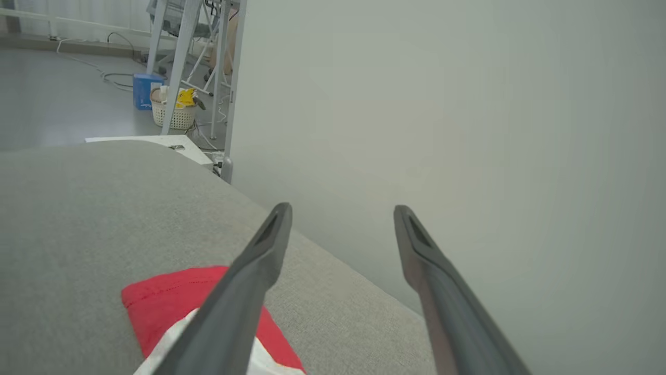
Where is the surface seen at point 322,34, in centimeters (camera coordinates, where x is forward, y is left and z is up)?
(53.0, 2.0, 31.9)

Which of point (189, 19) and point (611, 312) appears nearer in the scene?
point (611, 312)

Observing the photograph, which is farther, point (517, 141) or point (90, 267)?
point (517, 141)

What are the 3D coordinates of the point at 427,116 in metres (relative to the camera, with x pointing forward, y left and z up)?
(0.458, -0.172, 0.126)

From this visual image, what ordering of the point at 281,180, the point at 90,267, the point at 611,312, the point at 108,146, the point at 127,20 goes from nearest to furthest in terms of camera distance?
the point at 90,267
the point at 611,312
the point at 108,146
the point at 281,180
the point at 127,20

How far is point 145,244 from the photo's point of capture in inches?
12.42

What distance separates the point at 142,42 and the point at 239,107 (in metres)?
2.75

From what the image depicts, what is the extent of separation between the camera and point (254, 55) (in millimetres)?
656

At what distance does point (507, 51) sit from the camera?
37.1cm

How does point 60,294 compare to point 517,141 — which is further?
point 517,141

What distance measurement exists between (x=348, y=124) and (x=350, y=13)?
21.2 cm

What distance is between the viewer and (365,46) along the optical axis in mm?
487

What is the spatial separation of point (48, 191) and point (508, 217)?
71.0 centimetres

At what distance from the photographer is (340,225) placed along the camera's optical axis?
0.64 m

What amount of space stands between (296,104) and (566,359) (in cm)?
74.3

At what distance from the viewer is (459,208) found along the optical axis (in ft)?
1.54

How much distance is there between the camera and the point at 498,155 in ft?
1.35

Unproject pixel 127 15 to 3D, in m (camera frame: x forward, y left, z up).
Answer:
(2.341, 1.965, 1.640)

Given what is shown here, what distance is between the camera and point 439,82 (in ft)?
1.42

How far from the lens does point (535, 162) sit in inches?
15.25

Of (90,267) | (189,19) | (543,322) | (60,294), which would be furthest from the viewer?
(189,19)

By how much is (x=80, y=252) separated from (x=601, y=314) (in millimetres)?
745

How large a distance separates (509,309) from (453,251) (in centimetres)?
14.2
